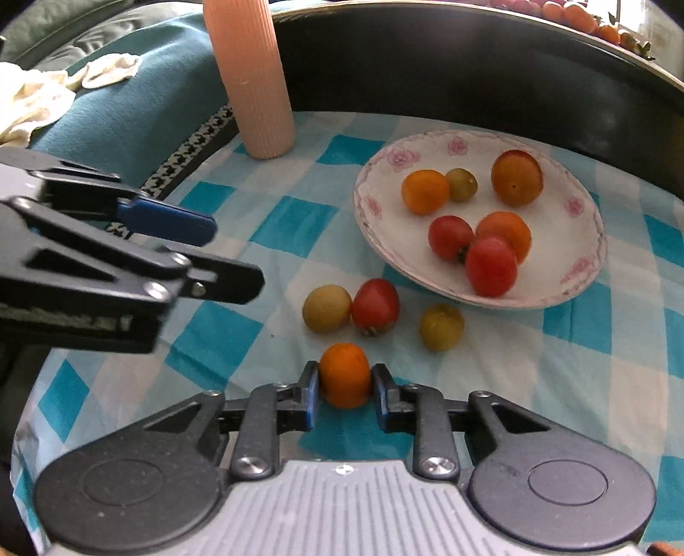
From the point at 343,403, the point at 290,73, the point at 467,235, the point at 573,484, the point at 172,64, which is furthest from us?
the point at 290,73

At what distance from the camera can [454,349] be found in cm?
17.1

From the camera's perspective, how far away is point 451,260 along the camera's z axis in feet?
0.61

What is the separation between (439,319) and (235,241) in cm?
16.9

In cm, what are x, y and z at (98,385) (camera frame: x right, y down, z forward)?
(-18.8, 6.7, 18.4)

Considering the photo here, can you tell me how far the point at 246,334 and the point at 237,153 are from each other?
23.4cm

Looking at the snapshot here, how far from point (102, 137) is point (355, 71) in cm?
26.9

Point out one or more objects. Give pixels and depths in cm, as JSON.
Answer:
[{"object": "small round orange tomato", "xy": [344, 375], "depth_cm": 13.3}, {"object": "checked blue-and-white cloth", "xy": [274, 223], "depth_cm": 24.9}]

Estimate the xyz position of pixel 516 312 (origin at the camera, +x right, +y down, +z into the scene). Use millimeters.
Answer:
(107, 9, 176)

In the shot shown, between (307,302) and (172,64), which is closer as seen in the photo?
(307,302)

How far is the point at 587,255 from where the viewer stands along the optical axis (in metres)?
0.16

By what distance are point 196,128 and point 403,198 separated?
0.823ft

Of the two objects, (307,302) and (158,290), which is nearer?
(158,290)

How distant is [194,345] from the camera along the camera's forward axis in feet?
0.64

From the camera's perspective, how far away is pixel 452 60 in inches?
9.11

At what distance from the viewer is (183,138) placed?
0.28 m

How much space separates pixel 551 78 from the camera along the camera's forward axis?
0.19m

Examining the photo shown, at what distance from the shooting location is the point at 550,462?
0.05 metres
